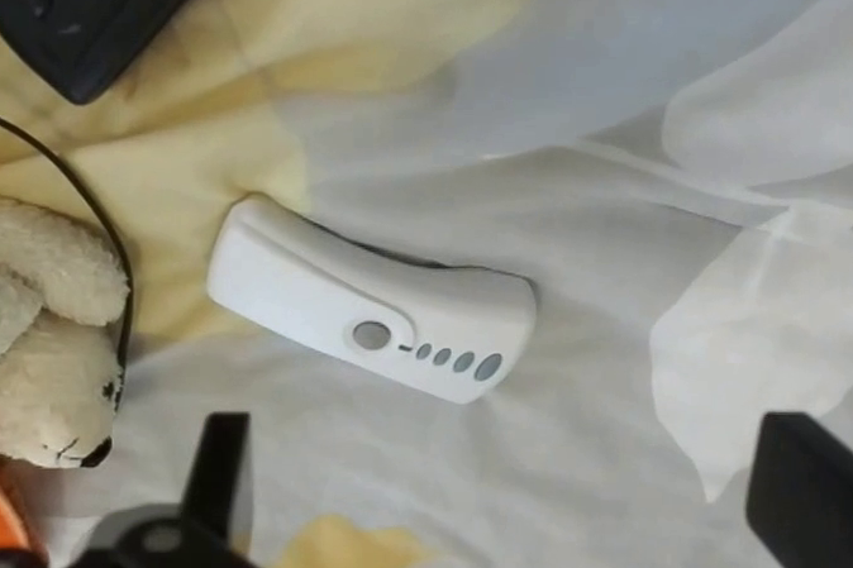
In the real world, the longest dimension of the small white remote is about 13.0 centimetres.
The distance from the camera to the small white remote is 36.2 centimetres.
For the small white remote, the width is 4.5 centimetres.
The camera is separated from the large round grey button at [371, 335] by 36.6 centimetres.
